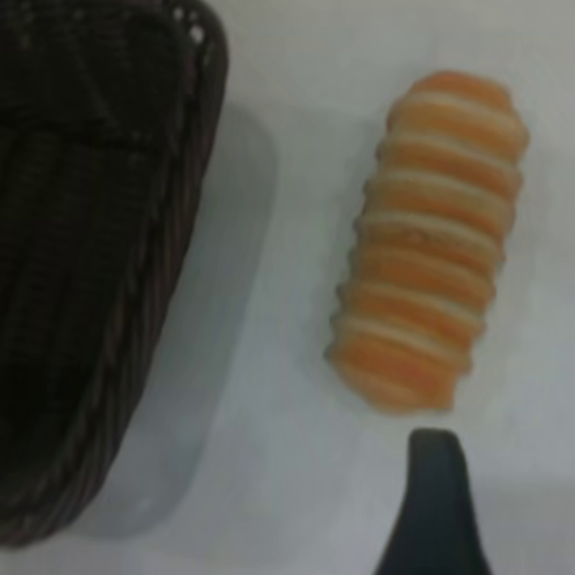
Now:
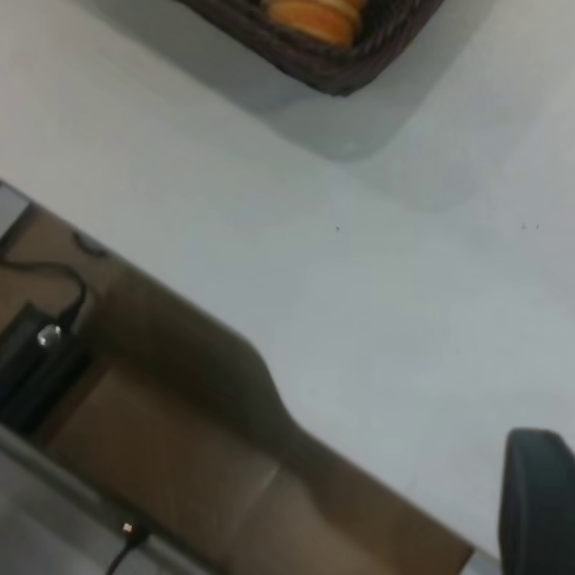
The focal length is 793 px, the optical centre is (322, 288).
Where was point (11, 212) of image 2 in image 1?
out of view
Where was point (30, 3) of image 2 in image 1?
out of view
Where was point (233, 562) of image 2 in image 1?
out of view
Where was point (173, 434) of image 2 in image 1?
out of view
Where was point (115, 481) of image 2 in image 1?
out of view
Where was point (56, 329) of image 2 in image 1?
out of view
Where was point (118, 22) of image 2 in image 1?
out of view
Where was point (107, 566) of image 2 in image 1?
out of view
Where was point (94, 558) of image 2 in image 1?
out of view
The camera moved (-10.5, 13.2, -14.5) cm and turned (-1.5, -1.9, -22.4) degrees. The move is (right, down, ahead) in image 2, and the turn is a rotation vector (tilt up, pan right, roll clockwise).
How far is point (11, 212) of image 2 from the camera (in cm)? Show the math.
Match in image 1: out of view, so can't triangulate
Depth by eye ≈ 129.8 cm
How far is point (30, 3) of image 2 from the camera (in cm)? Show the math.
Match in image 1: out of view, so can't triangulate
Depth by eye ≈ 50.9 cm
